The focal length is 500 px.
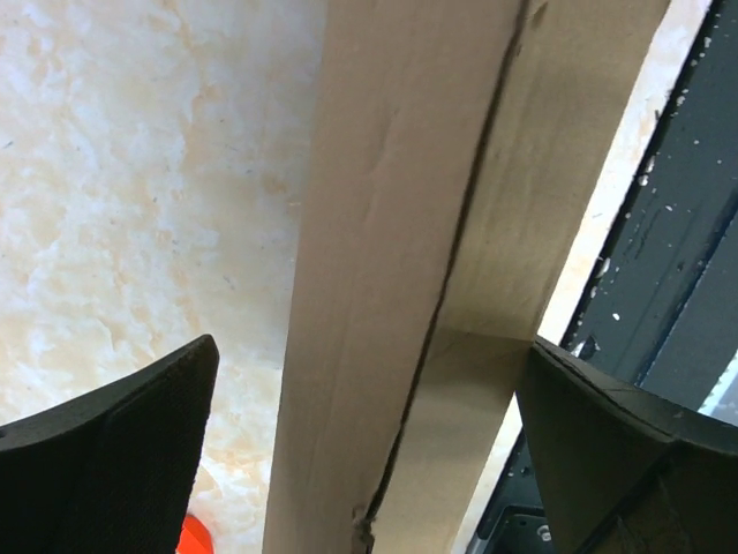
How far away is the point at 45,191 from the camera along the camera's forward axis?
0.965 ft

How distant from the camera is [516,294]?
117 mm

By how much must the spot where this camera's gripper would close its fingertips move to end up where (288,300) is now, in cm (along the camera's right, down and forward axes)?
(-5.2, -0.4, 18.1)

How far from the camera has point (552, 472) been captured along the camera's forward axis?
0.116 m

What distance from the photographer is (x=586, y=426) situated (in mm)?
97

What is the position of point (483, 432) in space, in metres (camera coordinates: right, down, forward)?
(0.031, 0.042, 0.136)

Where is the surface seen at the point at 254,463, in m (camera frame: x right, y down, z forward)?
(-0.092, 0.149, 0.398)

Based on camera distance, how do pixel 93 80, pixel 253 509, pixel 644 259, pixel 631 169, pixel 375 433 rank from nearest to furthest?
pixel 375 433, pixel 93 80, pixel 631 169, pixel 644 259, pixel 253 509

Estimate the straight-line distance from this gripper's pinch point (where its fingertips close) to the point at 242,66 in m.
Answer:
0.188

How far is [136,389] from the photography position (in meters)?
0.099

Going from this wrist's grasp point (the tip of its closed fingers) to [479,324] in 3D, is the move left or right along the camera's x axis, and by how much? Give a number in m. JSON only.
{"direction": "right", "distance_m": 0.027}

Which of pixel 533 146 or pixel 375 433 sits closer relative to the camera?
pixel 533 146

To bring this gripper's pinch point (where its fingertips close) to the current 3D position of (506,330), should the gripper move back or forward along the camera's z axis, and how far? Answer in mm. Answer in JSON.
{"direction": "back", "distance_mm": 28}

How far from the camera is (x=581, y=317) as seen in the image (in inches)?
13.31

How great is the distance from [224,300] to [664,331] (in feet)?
0.984

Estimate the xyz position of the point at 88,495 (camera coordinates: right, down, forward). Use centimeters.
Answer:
(-4.5, 3.5, 7.8)

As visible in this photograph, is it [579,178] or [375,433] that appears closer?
[579,178]

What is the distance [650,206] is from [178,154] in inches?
11.15

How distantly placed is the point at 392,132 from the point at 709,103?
0.246m

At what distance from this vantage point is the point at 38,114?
0.274 metres

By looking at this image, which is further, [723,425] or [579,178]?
[579,178]

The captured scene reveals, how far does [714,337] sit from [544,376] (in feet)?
0.967

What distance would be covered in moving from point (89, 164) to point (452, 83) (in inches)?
10.22

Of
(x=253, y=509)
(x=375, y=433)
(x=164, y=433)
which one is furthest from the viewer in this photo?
(x=253, y=509)

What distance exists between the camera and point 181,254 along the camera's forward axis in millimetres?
314

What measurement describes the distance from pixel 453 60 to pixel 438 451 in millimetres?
97

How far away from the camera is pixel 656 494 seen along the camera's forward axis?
7.4 cm
